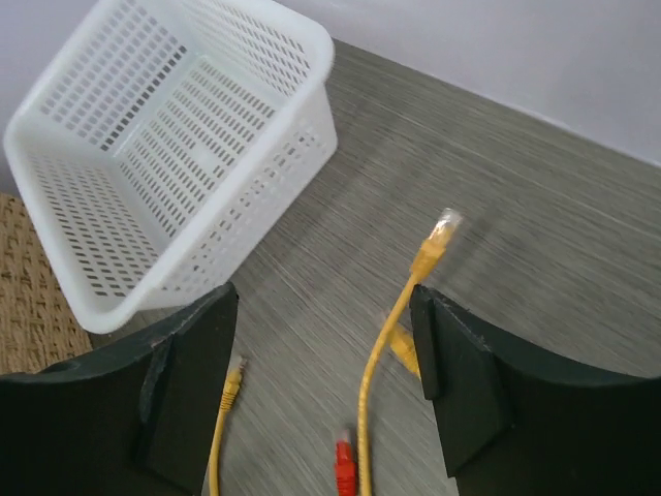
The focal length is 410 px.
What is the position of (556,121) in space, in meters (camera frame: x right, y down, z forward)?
(0.153, -0.086, 0.274)

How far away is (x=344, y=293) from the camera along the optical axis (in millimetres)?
312

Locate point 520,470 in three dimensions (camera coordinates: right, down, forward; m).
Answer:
(0.033, 0.039, 0.070)

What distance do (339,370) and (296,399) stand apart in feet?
0.13

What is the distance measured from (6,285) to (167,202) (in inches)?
6.96

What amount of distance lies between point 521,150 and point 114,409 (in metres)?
0.29

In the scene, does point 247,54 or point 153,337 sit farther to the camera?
point 247,54

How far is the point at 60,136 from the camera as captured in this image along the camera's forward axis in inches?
18.08

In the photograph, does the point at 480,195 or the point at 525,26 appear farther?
the point at 480,195

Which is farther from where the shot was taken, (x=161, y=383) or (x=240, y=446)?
(x=240, y=446)

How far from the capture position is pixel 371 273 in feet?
1.01

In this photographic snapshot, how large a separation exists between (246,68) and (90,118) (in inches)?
8.23

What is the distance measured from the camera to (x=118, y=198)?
0.45 metres

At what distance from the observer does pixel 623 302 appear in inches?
9.08

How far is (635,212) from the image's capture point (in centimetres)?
24.2

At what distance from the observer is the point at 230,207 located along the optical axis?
0.28 m

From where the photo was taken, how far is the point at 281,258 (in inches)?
13.73
